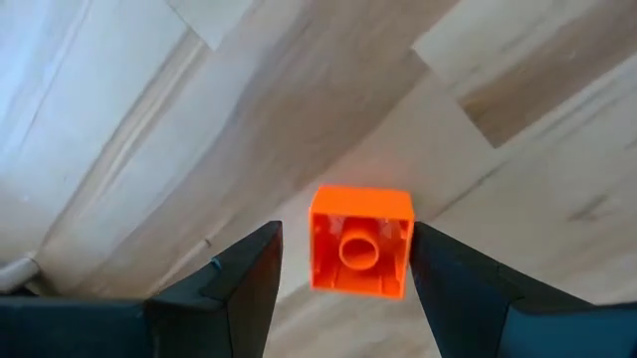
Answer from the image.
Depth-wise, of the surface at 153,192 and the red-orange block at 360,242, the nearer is the red-orange block at 360,242.
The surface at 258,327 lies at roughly 79 mm from the camera.
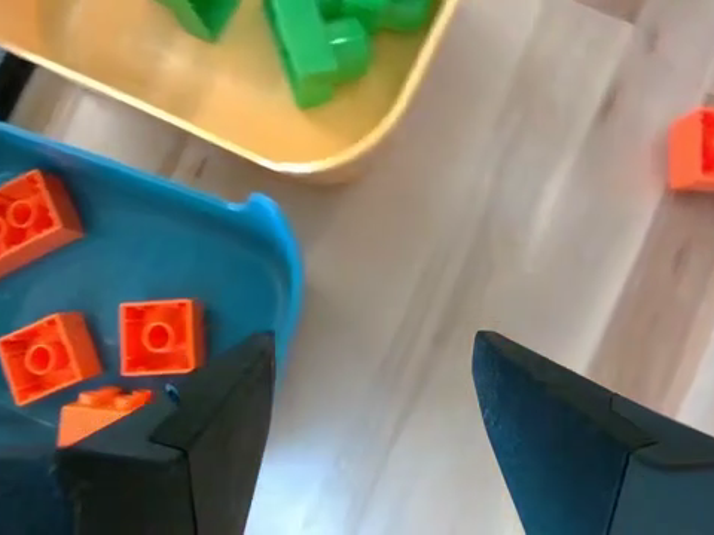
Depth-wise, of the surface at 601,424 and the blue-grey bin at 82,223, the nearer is the surface at 601,424.
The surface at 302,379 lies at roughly 230 mm from the camera.
